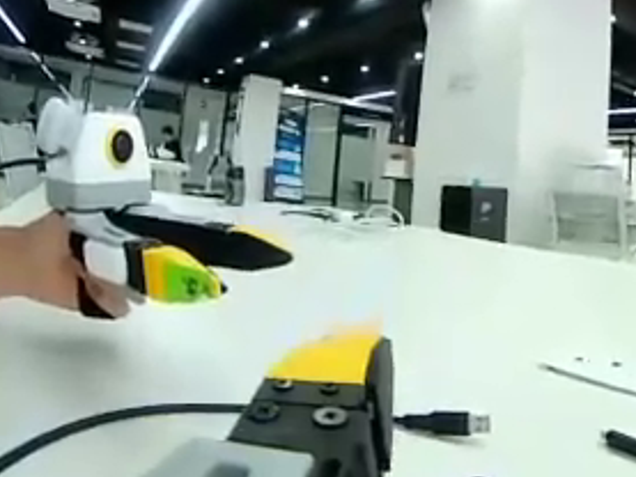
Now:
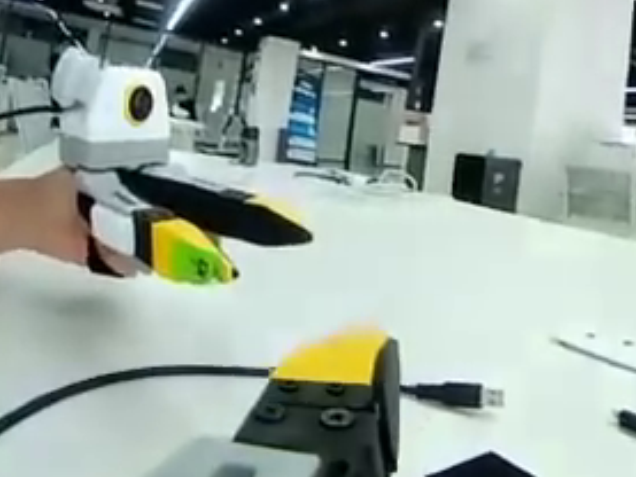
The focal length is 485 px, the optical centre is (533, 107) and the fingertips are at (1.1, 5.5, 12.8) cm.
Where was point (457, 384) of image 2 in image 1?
[444, 413]
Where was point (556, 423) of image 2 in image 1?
[544, 446]
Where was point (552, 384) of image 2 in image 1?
[539, 408]
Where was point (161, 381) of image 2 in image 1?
[159, 419]
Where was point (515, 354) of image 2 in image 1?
[503, 381]
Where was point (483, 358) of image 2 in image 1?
[470, 387]
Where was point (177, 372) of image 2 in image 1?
[174, 410]
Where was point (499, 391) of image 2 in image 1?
[485, 416]
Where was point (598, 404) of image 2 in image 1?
[585, 426]
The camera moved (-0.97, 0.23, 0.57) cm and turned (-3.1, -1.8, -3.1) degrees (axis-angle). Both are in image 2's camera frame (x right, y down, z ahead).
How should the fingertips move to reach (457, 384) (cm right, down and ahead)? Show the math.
Same point in image 1: (444, 413)
Lens distortion: too large to triangulate
Estimated depth ≈ 24.7 cm
Right of the camera ≈ -4.4 cm
Down from the camera ≈ 16.2 cm
Offset = (right, down, depth) − fingertips = (-4.4, 16.2, 24.7) − (1.1, 5.5, 12.8) = (-5.5, 10.7, 11.9) cm
Between the fingers? no
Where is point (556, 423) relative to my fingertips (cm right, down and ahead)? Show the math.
Same point in image 1: (544, 446)
Lens distortion: too large to triangulate
Estimated depth ≈ 23.8 cm
Right of the camera ≈ 1.4 cm
Down from the camera ≈ 18.4 cm
Offset = (right, down, depth) − fingertips = (1.4, 18.4, 23.8) − (1.1, 5.5, 12.8) = (0.3, 12.9, 11.0) cm
Between the fingers? no
